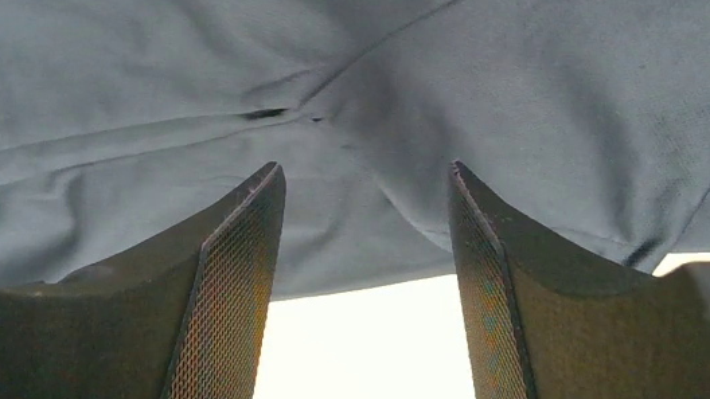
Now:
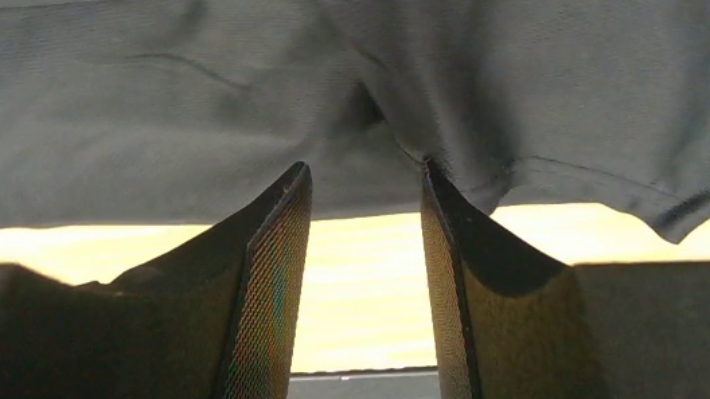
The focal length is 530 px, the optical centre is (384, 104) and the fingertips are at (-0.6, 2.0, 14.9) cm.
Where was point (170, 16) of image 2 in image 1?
[228, 151]
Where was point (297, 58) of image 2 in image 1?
[316, 169]
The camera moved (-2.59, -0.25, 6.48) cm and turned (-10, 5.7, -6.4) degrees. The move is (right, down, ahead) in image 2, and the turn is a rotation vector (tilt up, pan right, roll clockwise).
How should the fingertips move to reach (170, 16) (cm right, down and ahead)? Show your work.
Same point in image 1: (228, 151)
Lens distortion: small
With the camera's turn undone = (228, 151) rotated by (10, -5.7, 6.4) degrees = (169, 37)
Parallax in y = 37 − 16 = 21 px
Pixels from centre = 37 − 104 = -67 px
Depth = (focal length × move down − pixels from centre × move ahead) / parallax = (530 × (-0.25) − (-67) × 6.48) / 21 = (-132.5 − (-434.16)) / 21 = 301.66 / 21 = 14.4 cm
Right of the camera = (x − centre x) × depth / focal length = (170 − 384) × 14.4 / 530 = -5.8 cm
Down from the camera = (y − centre y) × depth / focal length = (16 − 104) × 14.4 / 530 = -2.4 cm
From the fingertips = (right, down, depth) − fingertips = (-5.8, -2.4, 14.4) − (-0.6, 2.0, 14.9) = (-5.2, -4.4, -0.5) cm
Is that point where the fingertips would close? no
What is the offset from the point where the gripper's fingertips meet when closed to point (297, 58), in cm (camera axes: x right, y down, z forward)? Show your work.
Same point in image 1: (316, 169)
Lens distortion: small
With the camera's turn undone = (316, 169) rotated by (10, -5.7, 6.4) degrees = (260, 66)
Parallax in x = 260 − 297 = -37 px
Pixels from centre = 260 − 384 = -124 px
Depth = (focal length × move right − pixels from centre × move ahead) / parallax = (530 × (-2.59) − (-124) × 6.48) / (-37) = (-1372.7 − (-803.52)) / (-37) = -569.18 / (-37) = 15.4 cm
Right of the camera = (x − centre x) × depth / focal length = (297 − 384) × 15.4 / 530 = -2.5 cm
Down from the camera = (y − centre y) × depth / focal length = (58 − 104) × 15.4 / 530 = -1.3 cm
From the fingertips = (right, down, depth) − fingertips = (-2.5, -1.3, 15.4) − (-0.6, 2.0, 14.9) = (-1.9, -3.3, 0.5) cm
Is that point where the fingertips would close? no
